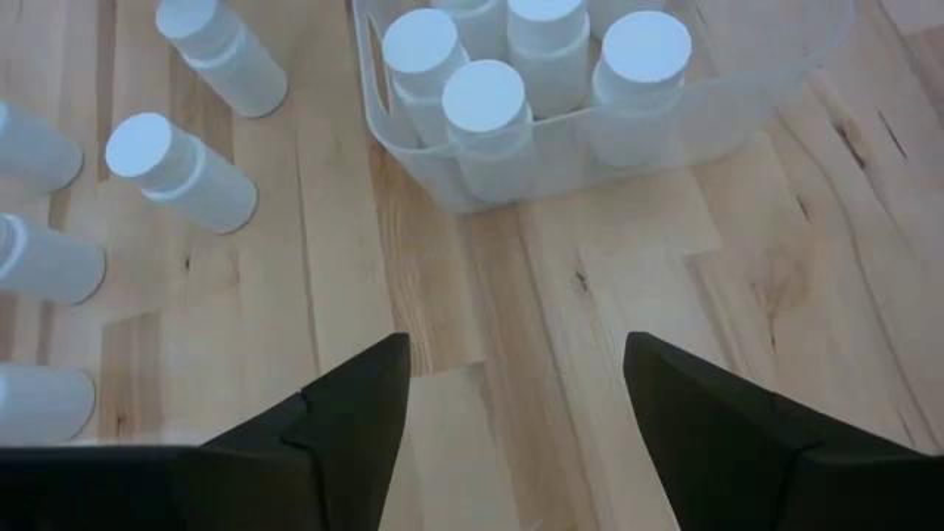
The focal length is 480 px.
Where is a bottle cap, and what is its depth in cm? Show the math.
Position in the image: (424, 52)
Edge pixels: (389, 70), (458, 36)
Apparent size = sqrt((458 - 389)^2 + (70 - 36)^2) = 77 px
Actual size: about 3.4 cm
Distance = focal length * actual size / apparent size = 480 * 3.4 / 77 = 21.2 cm
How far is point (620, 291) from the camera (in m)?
0.244
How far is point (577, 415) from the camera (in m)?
0.230
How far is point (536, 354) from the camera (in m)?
0.241
